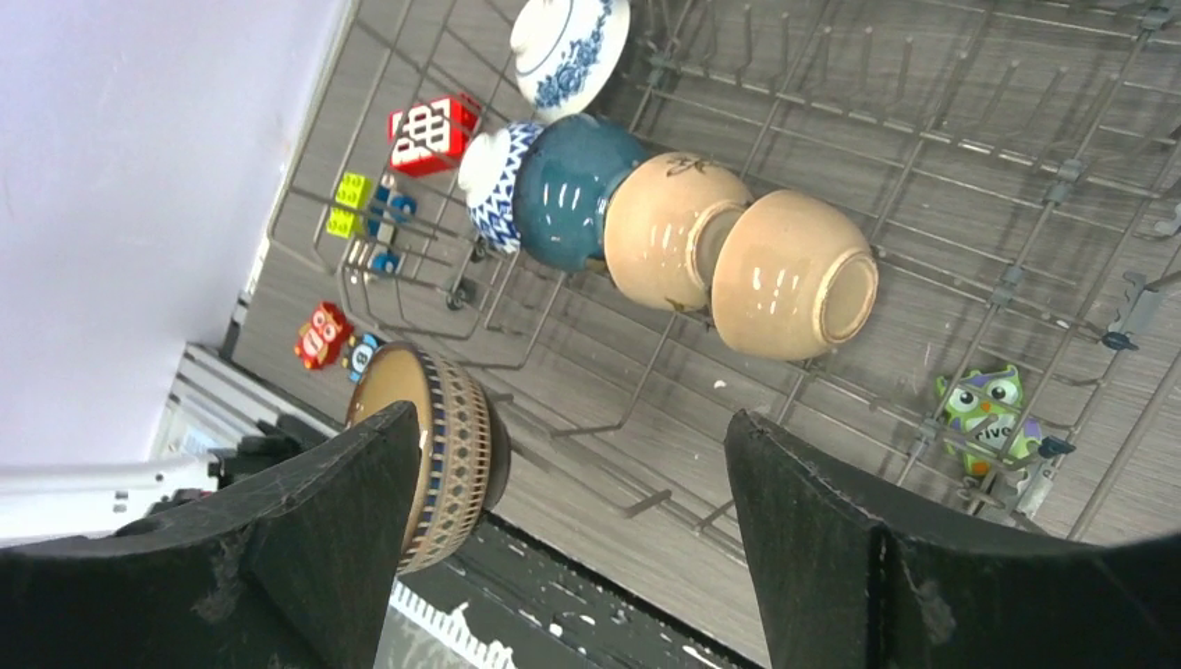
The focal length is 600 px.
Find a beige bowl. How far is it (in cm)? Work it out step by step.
Pixel: (793, 296)
Endpoints: (770, 357), (821, 202)
Size in the image = √((821 - 770)² + (357 - 202)²) = 163 px
Actual size ≈ 10.1 cm
Depth = focal length × actual size / size in the image = 600 × 10.1 / 163 = 37.2 cm
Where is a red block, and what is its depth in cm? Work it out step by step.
Pixel: (432, 135)
Endpoints: (425, 104), (444, 170)
Size in the image = √((444 - 425)² + (170 - 104)²) = 69 px
Actual size ≈ 7.0 cm
Depth = focal length × actual size / size in the image = 600 × 7.0 / 69 = 60.9 cm
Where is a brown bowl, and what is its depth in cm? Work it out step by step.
Pixel: (407, 375)
Endpoints: (398, 345), (466, 538)
Size in the image = √((466 - 398)² + (538 - 345)²) = 205 px
Actual size ≈ 9.6 cm
Depth = focal length × actual size / size in the image = 600 × 9.6 / 205 = 28.1 cm
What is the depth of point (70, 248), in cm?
65.2
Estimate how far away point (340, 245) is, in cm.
69.9
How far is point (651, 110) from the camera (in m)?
0.55
